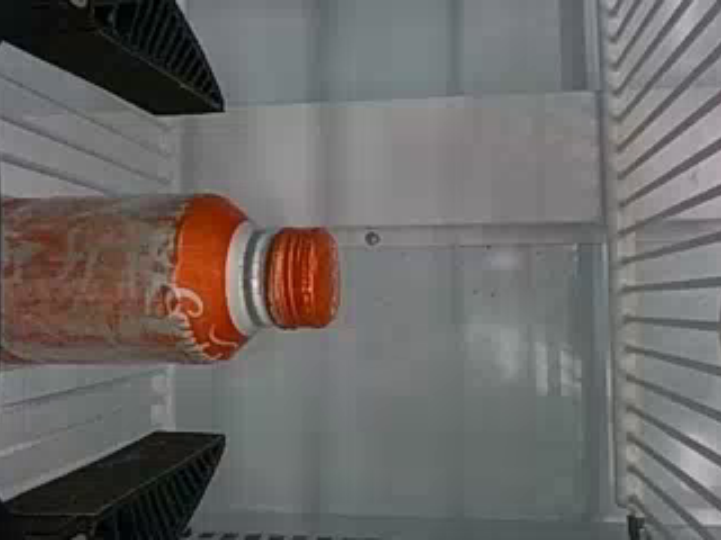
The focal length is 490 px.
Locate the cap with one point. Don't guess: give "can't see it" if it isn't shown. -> 307,277
